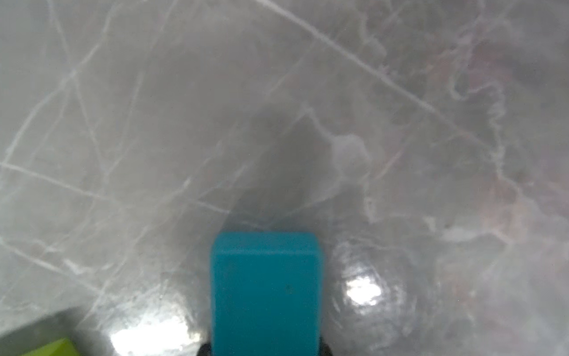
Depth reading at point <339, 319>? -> 0.095 m
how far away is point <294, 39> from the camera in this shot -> 0.082 m
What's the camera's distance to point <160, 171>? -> 0.083 m
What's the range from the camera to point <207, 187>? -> 0.085 m
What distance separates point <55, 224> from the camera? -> 0.081 m
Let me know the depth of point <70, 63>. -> 0.076 m
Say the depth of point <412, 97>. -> 0.087 m
